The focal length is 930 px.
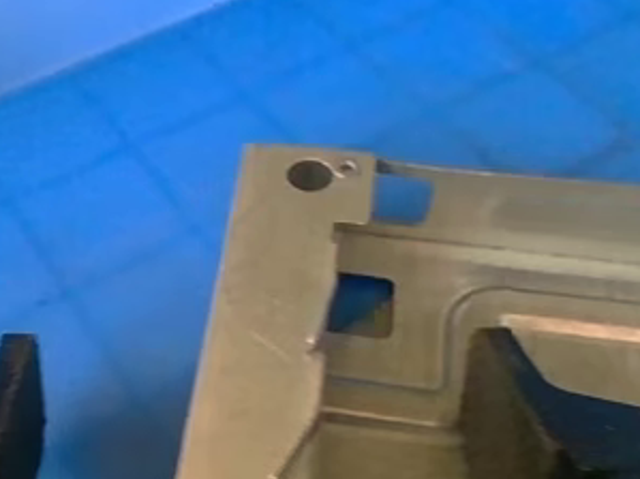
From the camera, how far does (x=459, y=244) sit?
208mm

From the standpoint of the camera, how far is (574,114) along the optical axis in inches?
10.26

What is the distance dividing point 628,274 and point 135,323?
10.7 cm

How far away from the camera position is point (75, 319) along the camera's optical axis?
208mm

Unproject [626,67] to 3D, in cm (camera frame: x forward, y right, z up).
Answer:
(27.3, 8.2, 4.6)

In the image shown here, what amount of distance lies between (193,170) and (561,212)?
91mm

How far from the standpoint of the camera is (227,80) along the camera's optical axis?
10.44 inches

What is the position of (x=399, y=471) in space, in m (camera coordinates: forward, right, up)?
(0.176, 0.014, -0.044)

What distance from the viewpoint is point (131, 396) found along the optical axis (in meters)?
0.20

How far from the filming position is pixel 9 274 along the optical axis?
0.710 ft

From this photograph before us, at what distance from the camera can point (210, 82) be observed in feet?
0.87

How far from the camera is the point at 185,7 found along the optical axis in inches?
10.96

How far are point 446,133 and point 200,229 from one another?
0.07 m

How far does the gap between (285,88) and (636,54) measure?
9.8cm

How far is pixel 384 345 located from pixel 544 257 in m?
0.04

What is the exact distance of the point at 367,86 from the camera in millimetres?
265

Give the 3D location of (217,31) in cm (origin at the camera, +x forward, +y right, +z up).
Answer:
(27.9, -3.1, 6.1)

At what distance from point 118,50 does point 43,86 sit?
0.082 feet
